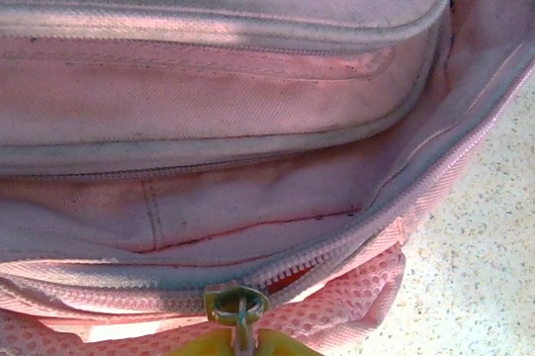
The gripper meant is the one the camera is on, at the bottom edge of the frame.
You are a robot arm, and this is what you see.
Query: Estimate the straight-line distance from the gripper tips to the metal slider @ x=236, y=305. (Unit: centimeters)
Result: Approximately 1.4cm.
